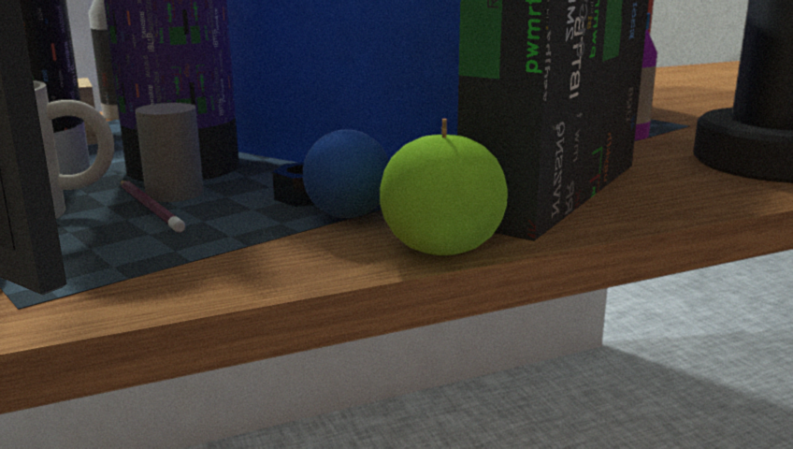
Question: How much distance separates the camera from the pencil at x=154, y=207? Report lengths in m.
Answer: 0.501 m.

Question: Please tell me the depth of the cylinder at x=169, y=152 as seen from the camera. Report lengths in m.
Answer: 0.520 m.

Question: How far into the scene is the ball at x=345, y=173, counting from the camera? Report lengths in m.
Answer: 0.465 m.

Question: What's the additional depth of the surface at x=699, y=301 compared with the surface at x=471, y=152? Report lengths in m.
Answer: 1.409 m.

Question: the camera and the surface at x=779, y=224 more than 0.3 m apart?
Answer: Yes.

